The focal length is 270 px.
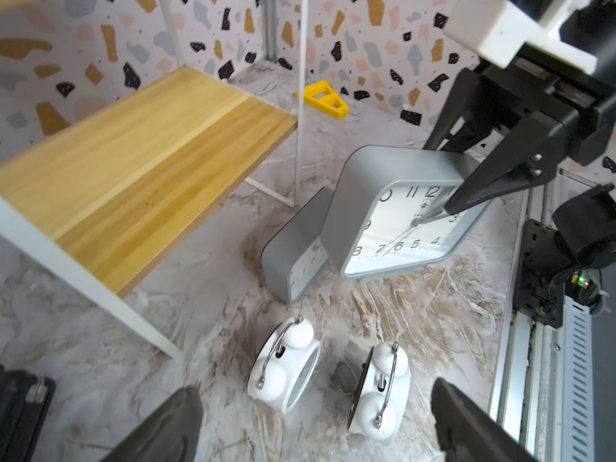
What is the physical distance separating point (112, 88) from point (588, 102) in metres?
0.644

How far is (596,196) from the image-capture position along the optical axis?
353mm

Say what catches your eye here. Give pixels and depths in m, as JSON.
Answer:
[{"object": "tilted grey clock", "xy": [396, 226], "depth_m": 0.234}]

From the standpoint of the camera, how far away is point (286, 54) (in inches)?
30.89

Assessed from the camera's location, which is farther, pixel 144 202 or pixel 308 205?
pixel 308 205

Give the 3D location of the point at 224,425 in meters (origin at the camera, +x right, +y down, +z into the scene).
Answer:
(-0.095, 0.208, 0.304)

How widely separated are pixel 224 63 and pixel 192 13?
130 mm

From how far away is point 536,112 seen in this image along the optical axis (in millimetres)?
174

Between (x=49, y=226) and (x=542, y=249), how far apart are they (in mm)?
633

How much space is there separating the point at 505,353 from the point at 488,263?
142 millimetres

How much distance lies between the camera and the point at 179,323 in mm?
364

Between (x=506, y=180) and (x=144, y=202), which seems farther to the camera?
(x=144, y=202)

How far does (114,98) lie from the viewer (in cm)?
52.0

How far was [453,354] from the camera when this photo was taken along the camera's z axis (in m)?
0.367

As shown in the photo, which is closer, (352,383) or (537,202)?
(352,383)

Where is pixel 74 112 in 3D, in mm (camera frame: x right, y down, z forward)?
(-383, -181, 470)

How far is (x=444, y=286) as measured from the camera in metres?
0.425

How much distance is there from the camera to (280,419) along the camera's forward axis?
311 mm
